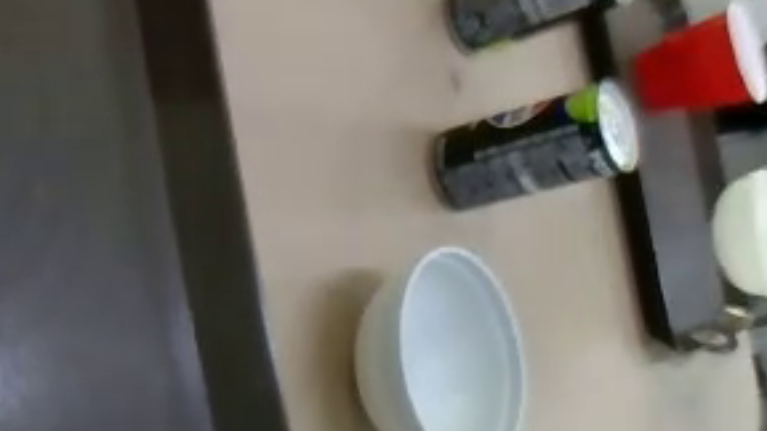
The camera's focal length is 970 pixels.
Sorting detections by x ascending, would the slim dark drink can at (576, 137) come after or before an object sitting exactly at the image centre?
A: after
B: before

A

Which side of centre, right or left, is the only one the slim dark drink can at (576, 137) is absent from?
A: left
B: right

A

